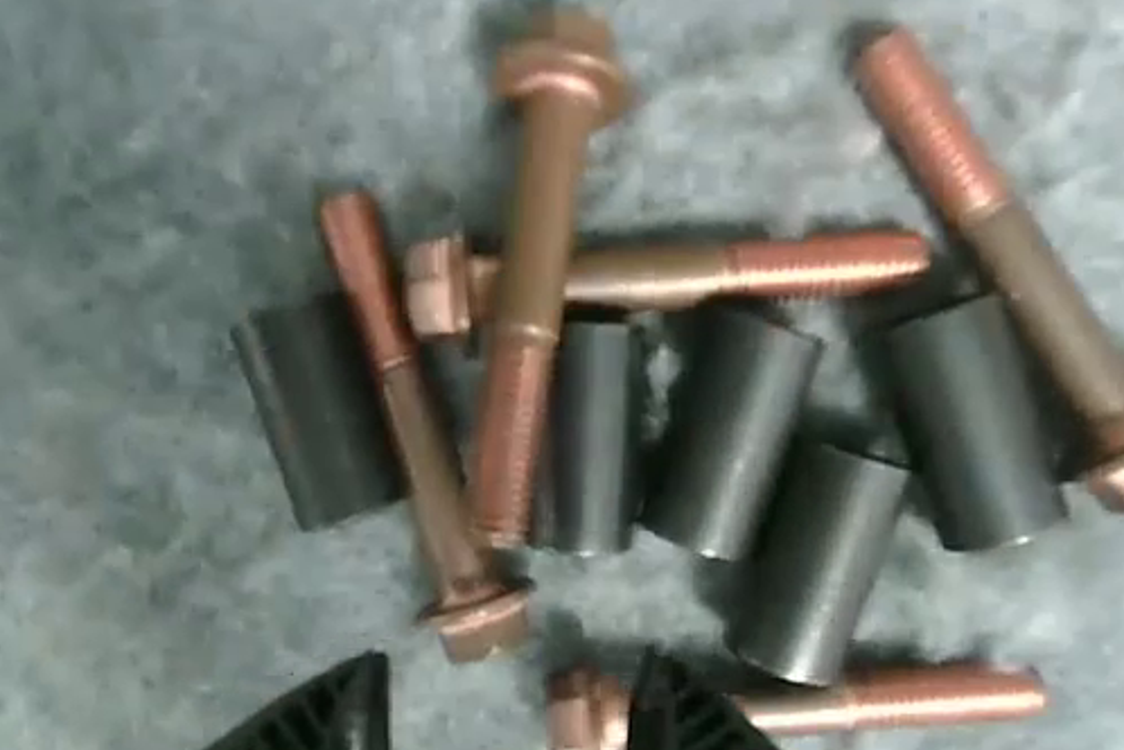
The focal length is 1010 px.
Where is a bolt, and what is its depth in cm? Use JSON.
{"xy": [479, 608], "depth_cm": 15.6}
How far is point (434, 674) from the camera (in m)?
0.172
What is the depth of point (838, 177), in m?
0.149
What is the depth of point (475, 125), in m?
0.155
